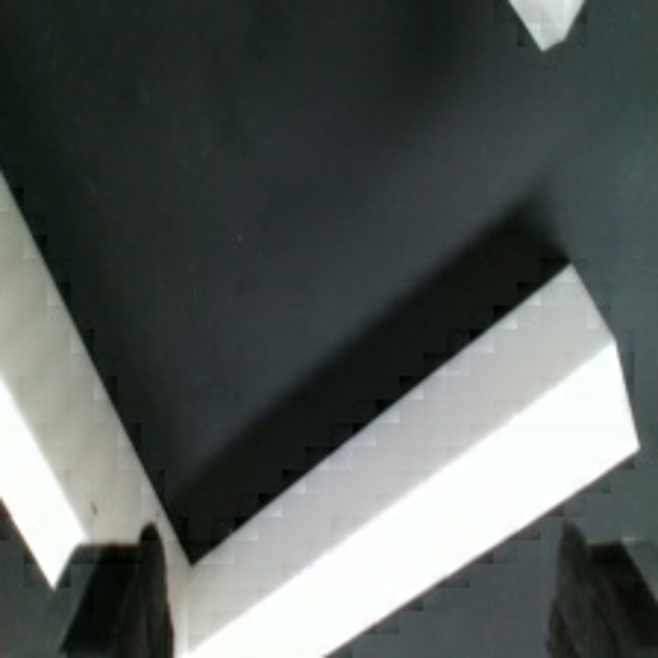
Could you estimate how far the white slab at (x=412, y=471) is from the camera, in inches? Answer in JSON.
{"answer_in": 5.4}
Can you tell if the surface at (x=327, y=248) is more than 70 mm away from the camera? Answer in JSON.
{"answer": true}
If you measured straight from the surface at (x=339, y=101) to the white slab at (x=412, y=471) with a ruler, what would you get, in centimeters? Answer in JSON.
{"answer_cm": 6.5}
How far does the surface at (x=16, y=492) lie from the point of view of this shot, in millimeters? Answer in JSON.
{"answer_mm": 143}
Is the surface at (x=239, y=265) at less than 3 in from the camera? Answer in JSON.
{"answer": false}
